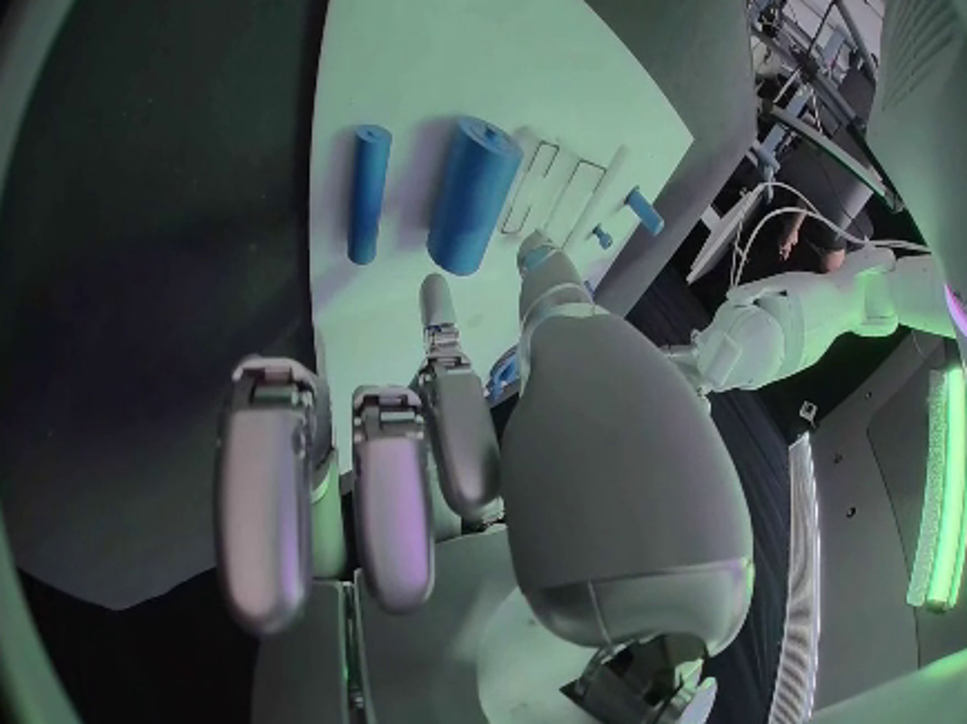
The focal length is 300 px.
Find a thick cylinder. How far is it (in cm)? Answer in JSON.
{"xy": [482, 161], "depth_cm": 11.6}
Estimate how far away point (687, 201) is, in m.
0.445
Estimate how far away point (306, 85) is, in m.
0.076
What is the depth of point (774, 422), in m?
2.153
